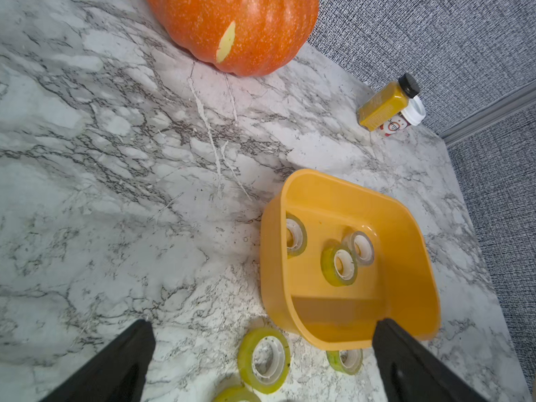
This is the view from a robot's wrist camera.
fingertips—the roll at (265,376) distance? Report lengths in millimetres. 144
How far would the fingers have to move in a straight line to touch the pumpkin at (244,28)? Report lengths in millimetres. 259
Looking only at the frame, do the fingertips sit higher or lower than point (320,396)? higher
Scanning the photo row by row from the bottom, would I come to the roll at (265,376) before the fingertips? yes
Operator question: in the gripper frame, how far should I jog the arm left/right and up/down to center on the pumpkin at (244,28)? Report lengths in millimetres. 15 to the left, 126 up
